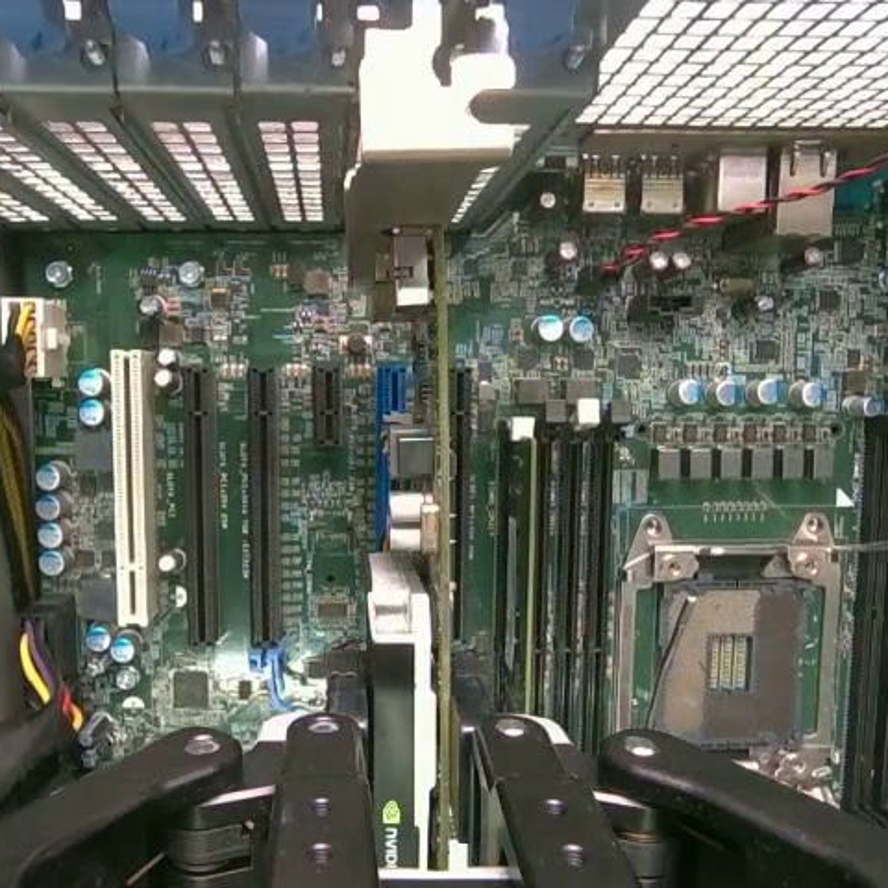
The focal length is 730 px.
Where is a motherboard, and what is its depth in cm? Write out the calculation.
Location: (653, 420)
Opposite edges: (41, 498), (859, 503)
Size in the image = sqrt((859 - 41)^2 + (503 - 498)^2) = 818 px
Real size: about 27.1 cm
Depth = focal length * real size / size in the image = 730 * 27.1 / 818 = 24.2 cm
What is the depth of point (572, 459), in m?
0.237
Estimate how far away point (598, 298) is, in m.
0.237
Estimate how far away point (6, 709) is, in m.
0.229
